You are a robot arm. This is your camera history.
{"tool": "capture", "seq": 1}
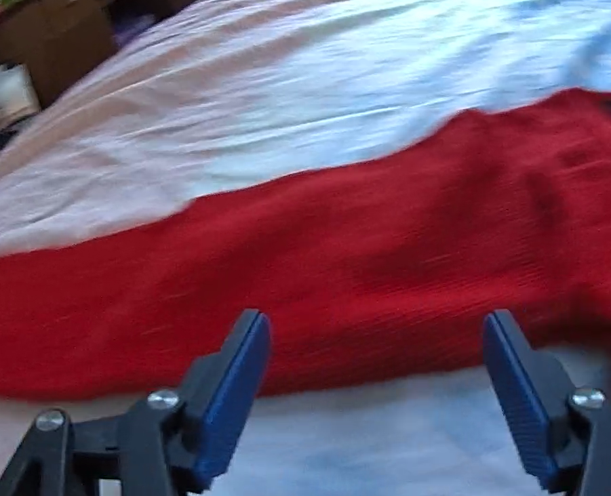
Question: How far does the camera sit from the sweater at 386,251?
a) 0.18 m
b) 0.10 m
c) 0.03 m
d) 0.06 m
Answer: a

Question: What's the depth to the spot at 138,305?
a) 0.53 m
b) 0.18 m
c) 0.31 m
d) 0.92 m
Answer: b

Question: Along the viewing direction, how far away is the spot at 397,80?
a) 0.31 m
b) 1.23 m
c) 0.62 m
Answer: a

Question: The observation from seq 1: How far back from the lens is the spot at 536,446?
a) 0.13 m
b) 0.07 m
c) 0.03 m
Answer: b

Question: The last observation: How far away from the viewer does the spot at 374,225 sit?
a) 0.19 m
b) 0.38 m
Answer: a

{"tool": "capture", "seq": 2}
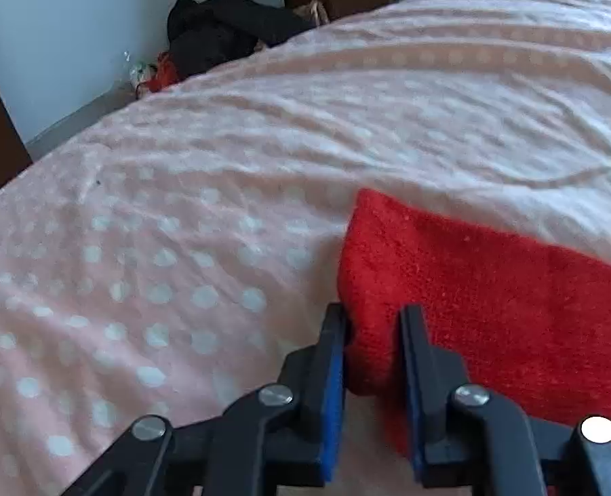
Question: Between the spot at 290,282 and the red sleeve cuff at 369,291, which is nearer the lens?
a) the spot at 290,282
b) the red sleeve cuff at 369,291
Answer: b

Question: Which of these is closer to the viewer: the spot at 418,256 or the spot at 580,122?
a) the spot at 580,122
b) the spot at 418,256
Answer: b

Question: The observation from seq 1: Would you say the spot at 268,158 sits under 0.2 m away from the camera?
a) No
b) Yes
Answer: a

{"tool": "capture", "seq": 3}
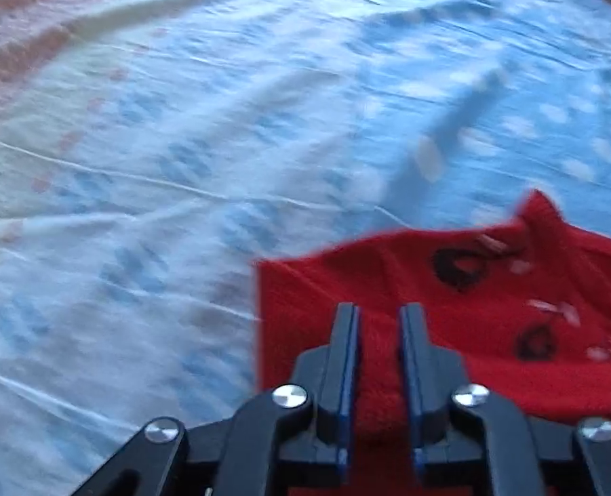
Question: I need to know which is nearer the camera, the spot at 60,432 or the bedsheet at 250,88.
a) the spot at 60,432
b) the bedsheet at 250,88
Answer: a

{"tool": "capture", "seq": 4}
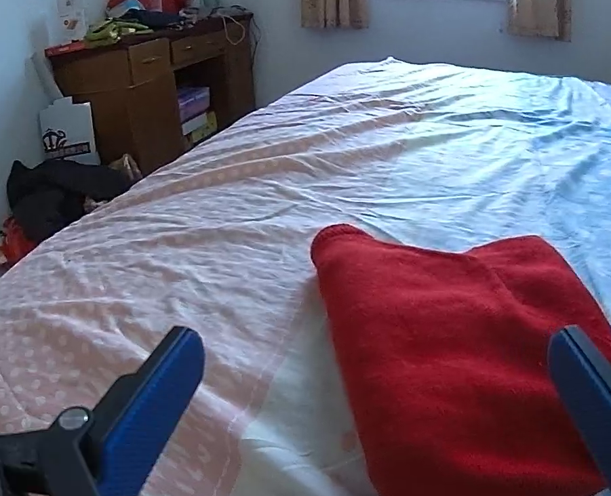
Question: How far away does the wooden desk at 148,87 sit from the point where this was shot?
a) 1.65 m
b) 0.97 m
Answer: a

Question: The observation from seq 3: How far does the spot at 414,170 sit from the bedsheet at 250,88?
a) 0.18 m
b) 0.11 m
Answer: b

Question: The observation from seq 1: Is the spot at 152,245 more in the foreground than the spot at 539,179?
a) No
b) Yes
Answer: a

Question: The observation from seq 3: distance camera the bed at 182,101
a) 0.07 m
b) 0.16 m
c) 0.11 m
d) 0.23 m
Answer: d

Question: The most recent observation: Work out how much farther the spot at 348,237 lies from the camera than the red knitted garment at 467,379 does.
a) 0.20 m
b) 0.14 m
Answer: b

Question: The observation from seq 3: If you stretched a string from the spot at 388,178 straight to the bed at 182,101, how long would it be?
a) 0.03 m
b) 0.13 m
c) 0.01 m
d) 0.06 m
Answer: b

